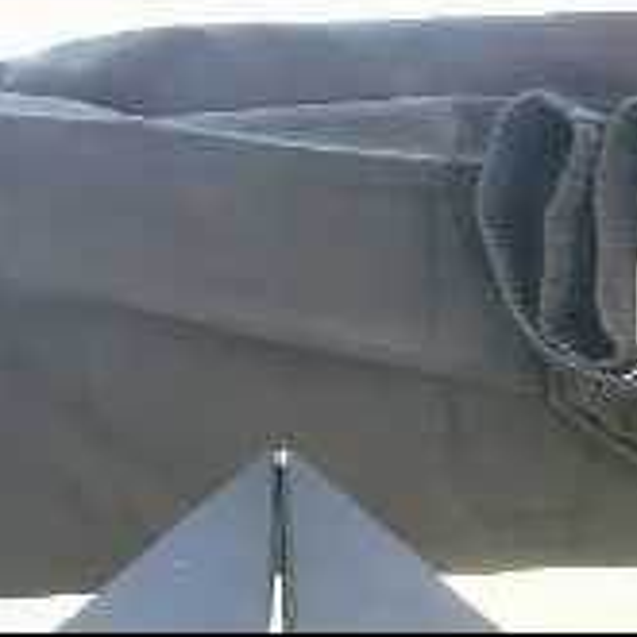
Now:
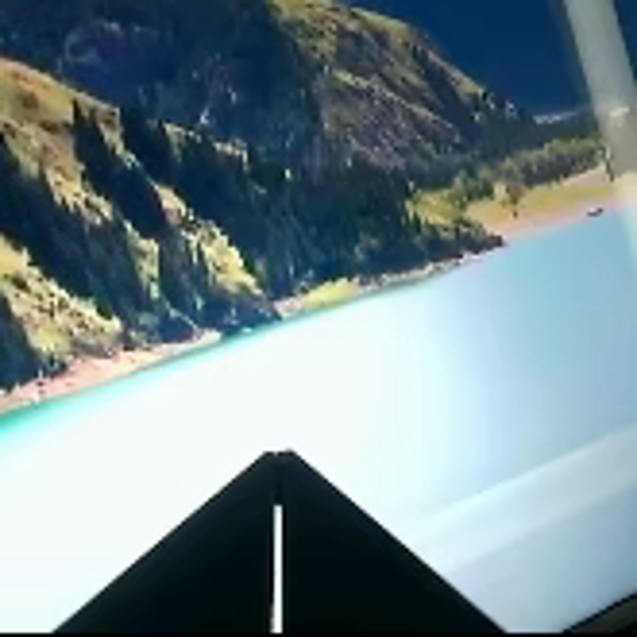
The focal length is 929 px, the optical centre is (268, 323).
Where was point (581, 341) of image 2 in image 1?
out of view
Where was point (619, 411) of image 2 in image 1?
out of view
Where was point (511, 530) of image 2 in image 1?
out of view
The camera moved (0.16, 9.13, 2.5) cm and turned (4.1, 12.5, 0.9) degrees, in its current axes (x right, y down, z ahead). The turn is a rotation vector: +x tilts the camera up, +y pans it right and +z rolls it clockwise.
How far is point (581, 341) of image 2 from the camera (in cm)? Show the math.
Same point in image 1: out of view, so can't triangulate
Depth by eye ≈ 36.8 cm
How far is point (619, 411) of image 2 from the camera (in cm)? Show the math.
Same point in image 1: out of view, so can't triangulate
Depth by eye ≈ 37.6 cm
